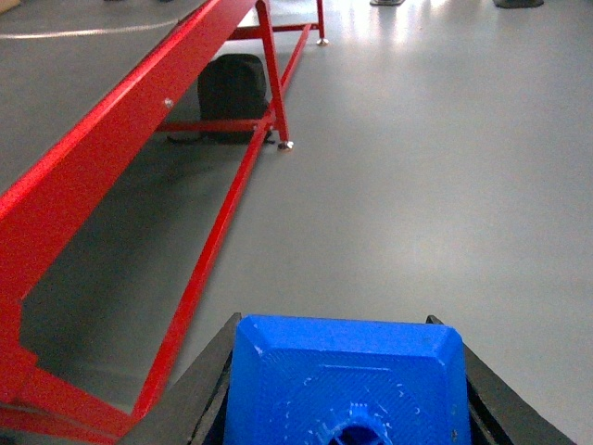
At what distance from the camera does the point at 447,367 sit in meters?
0.067

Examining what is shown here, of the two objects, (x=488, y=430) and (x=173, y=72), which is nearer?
(x=488, y=430)

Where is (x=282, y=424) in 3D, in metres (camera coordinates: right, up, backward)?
(-0.004, -0.034, -0.065)

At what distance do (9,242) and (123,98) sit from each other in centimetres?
32.7

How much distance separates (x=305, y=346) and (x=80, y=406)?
0.650 metres

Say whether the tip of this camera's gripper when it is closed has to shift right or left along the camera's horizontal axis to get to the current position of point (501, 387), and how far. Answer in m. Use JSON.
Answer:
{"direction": "right", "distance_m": 0.030}

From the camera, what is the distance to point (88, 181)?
0.574 meters

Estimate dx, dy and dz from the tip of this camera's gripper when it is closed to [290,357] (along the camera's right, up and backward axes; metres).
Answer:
(-0.011, 0.000, 0.034)

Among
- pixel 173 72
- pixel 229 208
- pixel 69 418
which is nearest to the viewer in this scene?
pixel 69 418

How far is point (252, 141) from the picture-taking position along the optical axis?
1.681 metres

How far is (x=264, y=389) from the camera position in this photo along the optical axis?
6.7 centimetres

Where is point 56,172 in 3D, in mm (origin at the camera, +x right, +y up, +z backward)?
(-343, 81, -512)

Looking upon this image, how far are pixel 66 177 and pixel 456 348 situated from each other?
600mm

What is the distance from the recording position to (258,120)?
5.894ft

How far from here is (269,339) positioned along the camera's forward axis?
6.9 cm

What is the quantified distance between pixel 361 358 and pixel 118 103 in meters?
0.708

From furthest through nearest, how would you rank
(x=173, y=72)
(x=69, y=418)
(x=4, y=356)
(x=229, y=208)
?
(x=229, y=208), (x=173, y=72), (x=69, y=418), (x=4, y=356)

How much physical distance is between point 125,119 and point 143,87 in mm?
92

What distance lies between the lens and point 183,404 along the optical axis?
6.3 centimetres

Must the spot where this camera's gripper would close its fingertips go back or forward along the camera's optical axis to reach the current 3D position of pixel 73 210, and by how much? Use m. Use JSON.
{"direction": "forward", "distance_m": 0.444}

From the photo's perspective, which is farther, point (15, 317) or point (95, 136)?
point (95, 136)

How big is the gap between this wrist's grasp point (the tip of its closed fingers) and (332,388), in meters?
0.036

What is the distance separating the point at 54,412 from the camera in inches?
20.38

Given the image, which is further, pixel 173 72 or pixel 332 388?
pixel 173 72

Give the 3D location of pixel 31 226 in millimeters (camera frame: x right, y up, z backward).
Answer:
(-350, 6, -476)

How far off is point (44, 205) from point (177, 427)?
0.547m

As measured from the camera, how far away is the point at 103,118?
60.4cm
